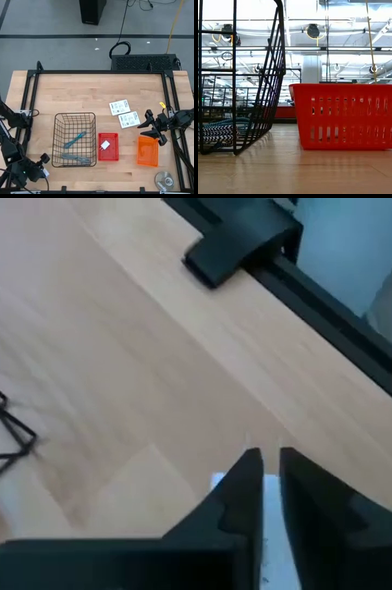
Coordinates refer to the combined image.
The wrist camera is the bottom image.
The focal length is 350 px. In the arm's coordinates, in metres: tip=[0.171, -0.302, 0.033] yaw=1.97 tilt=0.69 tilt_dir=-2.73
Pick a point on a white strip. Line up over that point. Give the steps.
White strip: at (272, 518)
Where the gripper would land: (259, 474)
Gap right in the picture ≈ 0.004 m
Gap up in the picture ≈ -0.017 m
Picture right, in the arm's axes = (cos(yaw), sin(yaw)) = (cos(1.97), sin(1.97)) = (-0.389, 0.921)
Picture up, in the arm's axes = (-sin(yaw), cos(yaw)) = (-0.921, -0.389)
Move = gap right × picture right + gap up × picture up = 0.004 × (-0.389, 0.921) + (-0.017) × (-0.921, -0.389) = (0.014, 0.010) m
Goal = tip + move = (0.171, -0.302) + (0.014, 0.010) = (0.185, -0.292) m
Distance to move = √(0.014² + 0.010²) = 0.017 m
Lined up before the move (within 0.02 m)? 0.017 < 0.02, so yes
